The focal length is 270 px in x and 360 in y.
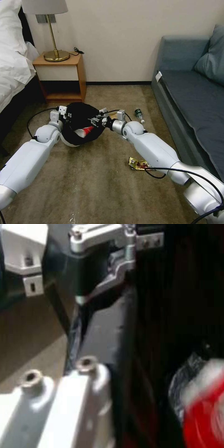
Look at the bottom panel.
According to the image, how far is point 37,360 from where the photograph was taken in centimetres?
85.8

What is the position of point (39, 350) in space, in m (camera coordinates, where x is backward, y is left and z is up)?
(-0.889, 0.215, -0.031)

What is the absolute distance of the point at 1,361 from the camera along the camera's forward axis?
2.955ft

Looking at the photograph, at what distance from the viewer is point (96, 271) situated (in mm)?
212

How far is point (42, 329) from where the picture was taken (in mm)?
939

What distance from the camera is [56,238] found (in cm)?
20.7

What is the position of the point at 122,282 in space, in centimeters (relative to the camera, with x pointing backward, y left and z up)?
(-23.5, -1.0, 3.5)

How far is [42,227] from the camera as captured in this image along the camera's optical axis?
201 millimetres

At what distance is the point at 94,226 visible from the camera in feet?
0.66

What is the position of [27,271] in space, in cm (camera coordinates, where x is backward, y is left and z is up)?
(-20.2, 5.8, 3.5)

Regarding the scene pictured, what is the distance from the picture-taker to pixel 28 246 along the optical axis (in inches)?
7.73

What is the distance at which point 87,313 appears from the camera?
222mm
